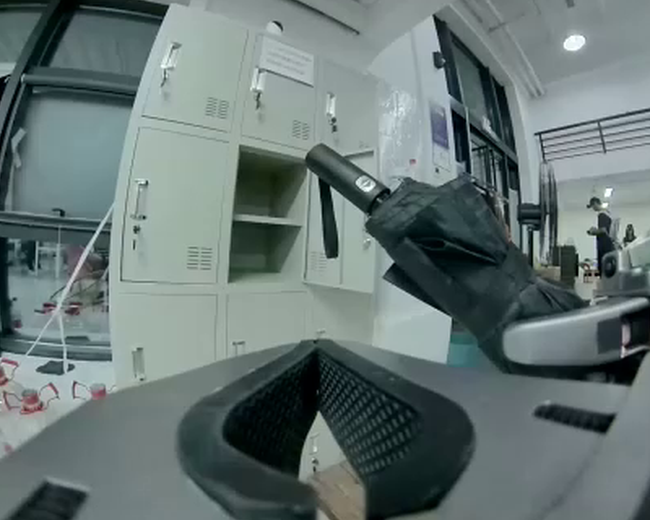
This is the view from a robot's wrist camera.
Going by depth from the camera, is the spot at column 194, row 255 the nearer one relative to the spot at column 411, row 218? No.
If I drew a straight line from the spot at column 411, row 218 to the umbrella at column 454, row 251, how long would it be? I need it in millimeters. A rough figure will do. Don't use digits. Thirty-seven millimetres.
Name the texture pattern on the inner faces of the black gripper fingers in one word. Mesh
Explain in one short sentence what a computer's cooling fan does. It moves air to carry heat away from the computer's components.
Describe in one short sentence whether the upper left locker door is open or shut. The upper left locker door is shut.
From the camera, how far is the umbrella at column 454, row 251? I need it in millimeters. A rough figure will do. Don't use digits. One hundred fifty-nine millimetres.
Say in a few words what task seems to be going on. Handling an umbrella
